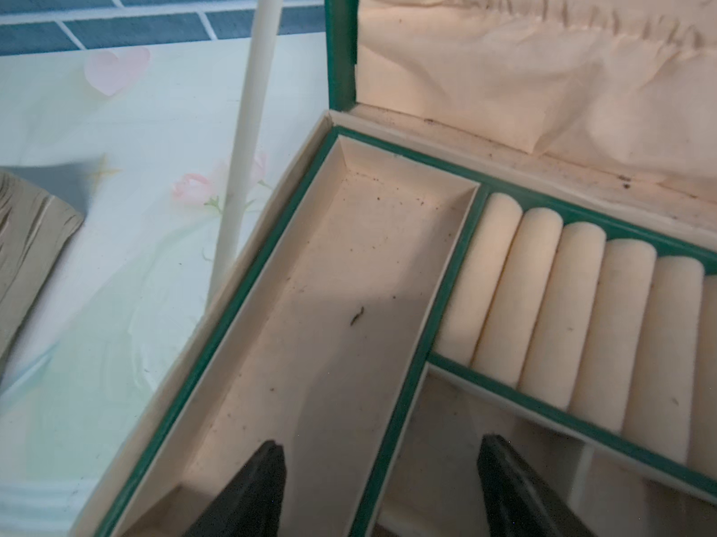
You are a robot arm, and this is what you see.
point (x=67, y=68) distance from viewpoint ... 10.7in
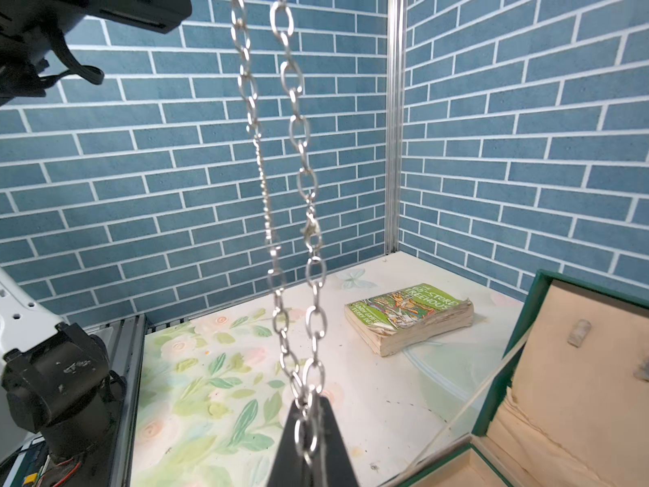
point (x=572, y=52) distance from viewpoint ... 18.6in
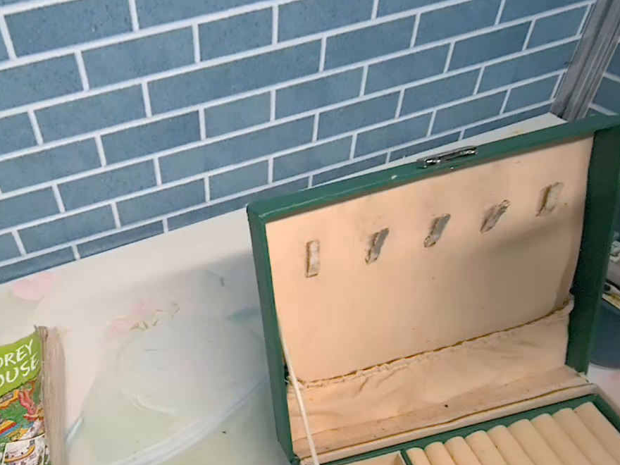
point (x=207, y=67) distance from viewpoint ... 22.1in
